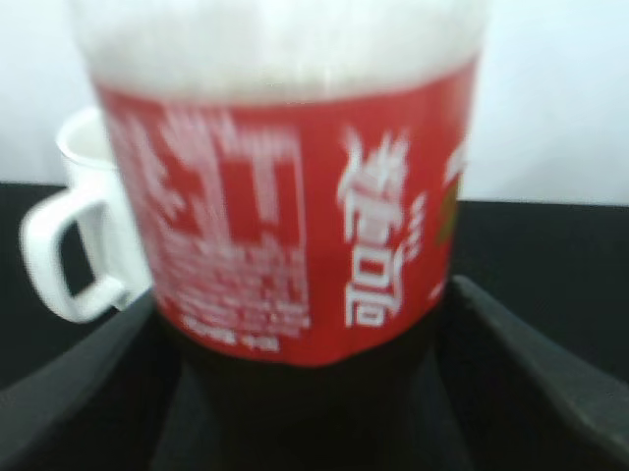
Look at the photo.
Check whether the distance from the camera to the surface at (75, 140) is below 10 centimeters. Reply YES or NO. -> NO
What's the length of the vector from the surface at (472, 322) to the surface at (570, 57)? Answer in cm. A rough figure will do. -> about 21 centimeters
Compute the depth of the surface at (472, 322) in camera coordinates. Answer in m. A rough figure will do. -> about 0.10 meters
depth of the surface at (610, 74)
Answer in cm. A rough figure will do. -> about 26 centimeters
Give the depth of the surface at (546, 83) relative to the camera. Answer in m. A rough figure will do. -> about 0.26 meters
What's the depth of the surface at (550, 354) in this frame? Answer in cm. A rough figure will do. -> about 8 centimeters
